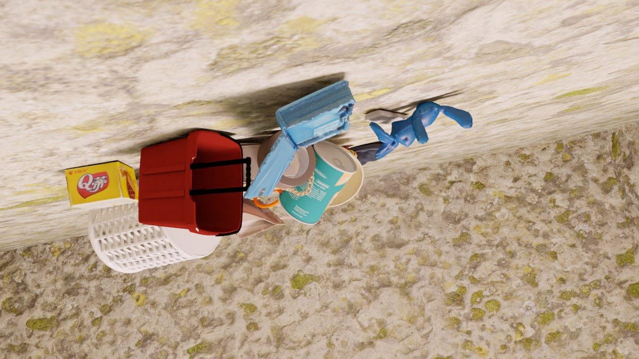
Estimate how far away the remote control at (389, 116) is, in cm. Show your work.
Opposite edges: (368, 112), (406, 119)
Physical span across the view: about 6.5 cm
Span in the image = sqrt((406 - 368)^2 + (119 - 112)^2) = 39 px
Focal length: about 460 px
Depth = focal length * physical span / span in the image = 460 * 6.5 / 39 = 76.7 cm
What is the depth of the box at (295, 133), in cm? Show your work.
Opposite edges: (244, 195), (355, 102)
Physical span across the view: about 19.2 cm
Span in the image = sqrt((355 - 244)^2 + (195 - 102)^2) = 145 px
Depth = focal length * physical span / span in the image = 460 * 19.2 / 145 = 60.9 cm
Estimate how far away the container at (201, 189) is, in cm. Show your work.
Opposite edges: (139, 182), (249, 182)
Physical span across the view: about 15.6 cm
Span in the image = 249 - 139 = 110 px
Depth = focal length * physical span / span in the image = 460 * 15.6 / 110 = 65.2 cm
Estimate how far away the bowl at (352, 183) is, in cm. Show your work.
Opposite edges: (343, 147), (332, 207)
Physical span across the view: about 13.6 cm
Span in the image = sqrt((343 - 332)^2 + (207 - 147)^2) = 61 px
Depth = focal length * physical span / span in the image = 460 * 13.6 / 61 = 102.6 cm
